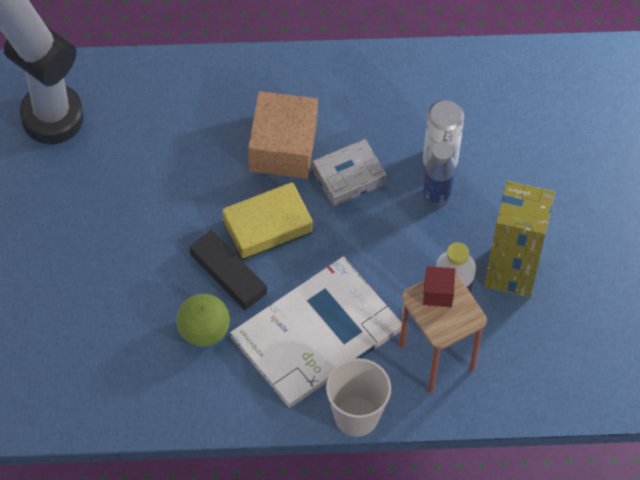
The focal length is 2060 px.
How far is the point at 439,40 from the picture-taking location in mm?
3230

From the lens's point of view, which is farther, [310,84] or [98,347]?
[310,84]

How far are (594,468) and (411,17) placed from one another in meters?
0.994

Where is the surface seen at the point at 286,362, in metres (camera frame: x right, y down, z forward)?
(-0.048, 0.175, 2.942)

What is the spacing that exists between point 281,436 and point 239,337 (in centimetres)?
16.1

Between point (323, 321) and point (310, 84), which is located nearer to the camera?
point (323, 321)

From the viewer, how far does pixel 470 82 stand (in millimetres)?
3193

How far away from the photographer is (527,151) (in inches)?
123.42

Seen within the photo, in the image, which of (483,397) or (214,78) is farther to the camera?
(214,78)

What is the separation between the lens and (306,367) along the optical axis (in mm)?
2939

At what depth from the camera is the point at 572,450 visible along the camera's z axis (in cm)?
359.5

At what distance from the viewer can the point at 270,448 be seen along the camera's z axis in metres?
2.898

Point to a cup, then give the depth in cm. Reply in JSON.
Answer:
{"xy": [358, 395], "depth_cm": 292.6}

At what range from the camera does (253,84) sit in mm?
3186

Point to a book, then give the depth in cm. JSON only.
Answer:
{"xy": [316, 331], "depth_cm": 296.6}

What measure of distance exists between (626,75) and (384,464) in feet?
2.728

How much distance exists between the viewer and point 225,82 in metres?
3.187

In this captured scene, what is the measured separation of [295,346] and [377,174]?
1.001 feet

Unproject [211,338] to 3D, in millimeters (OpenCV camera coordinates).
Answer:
(-154, 140, 2926)
